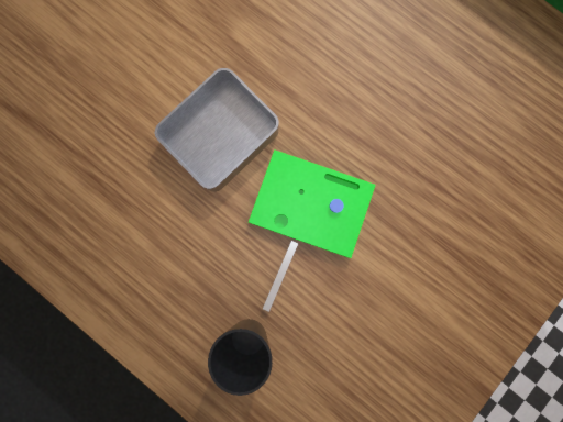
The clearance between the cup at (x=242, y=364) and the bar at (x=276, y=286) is 1.9 cm.
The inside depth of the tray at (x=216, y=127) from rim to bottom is 2.9 cm.
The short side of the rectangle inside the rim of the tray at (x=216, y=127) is 10.9 cm.
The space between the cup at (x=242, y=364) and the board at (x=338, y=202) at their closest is 11.9 cm.
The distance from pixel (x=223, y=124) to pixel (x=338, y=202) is 19.4 cm.
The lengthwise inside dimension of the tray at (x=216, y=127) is 12.9 cm.
